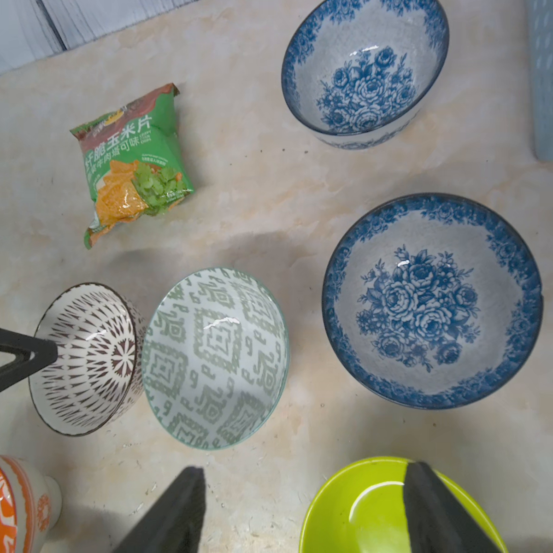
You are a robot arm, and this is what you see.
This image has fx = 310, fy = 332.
Exercise: find the lateral displacement from the fingertips to the lime-green bowl near (363,516). Measure in cm.
Right: 4.2 cm.

distance from fingertips to the blue floral bowl near (430,302)? Measure in cm.
16.5 cm.

What forward distance along the approach axis separates the fingertips from the lime-green bowl near (363,516)? Measure in cm.
6.2 cm.

Which one, up or down in the camera frame, makes the tool point straight at the lime-green bowl near (363,516)?
Down.

